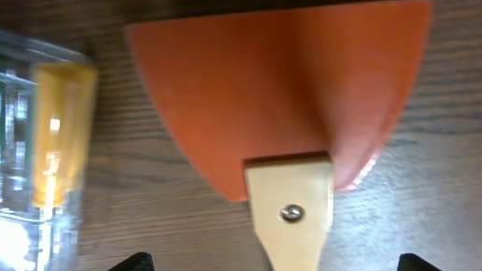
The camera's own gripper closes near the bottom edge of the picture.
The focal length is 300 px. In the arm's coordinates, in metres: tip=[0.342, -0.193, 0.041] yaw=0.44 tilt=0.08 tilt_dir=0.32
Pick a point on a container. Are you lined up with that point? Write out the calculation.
Container: pixel (36, 76)
Where the gripper would land: (267, 208)
Offset right in the image ≈ -0.076 m
Offset up in the image ≈ 0.053 m
Image right, in the arm's axes = (cos(yaw), sin(yaw)) = (cos(0.44), sin(0.44)) = (0.905, 0.426)
Image up, in the arm's axes = (-sin(yaw), cos(yaw)) = (-0.426, 0.905)
Move = offset right × image right + offset up × image up = -0.076 × (0.905, 0.426) + 0.053 × (-0.426, 0.905) = (-0.091, 0.016) m
Target = tip + move = (0.342, -0.193) + (-0.091, 0.016) = (0.251, -0.177) m
Distance to move = √((-0.091)² + 0.016²) = 0.092 m
Lined up (within 0.02 m)? 0.092 ≥ 0.02, so no
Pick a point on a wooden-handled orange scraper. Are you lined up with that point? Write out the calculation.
Wooden-handled orange scraper: pixel (277, 84)
Where the gripper would land: (267, 208)
Offset right in the image ≈ 0.005 m
Offset up in the image ≈ 0.050 m
Image right, in the arm's axes = (cos(yaw), sin(yaw)) = (cos(0.44), sin(0.44)) = (0.905, 0.426)
Image up, in the arm's axes = (-sin(yaw), cos(yaw)) = (-0.426, 0.905)
Move = offset right × image right + offset up × image up = 0.005 × (0.905, 0.426) + 0.050 × (-0.426, 0.905) = (-0.017, 0.047) m
Target = tip + move = (0.342, -0.193) + (-0.017, 0.047) = (0.325, -0.146) m
Distance to move = √((-0.017)² + 0.047²) = 0.050 m
Lined up (within 0.02 m)? 0.050 ≥ 0.02, so no
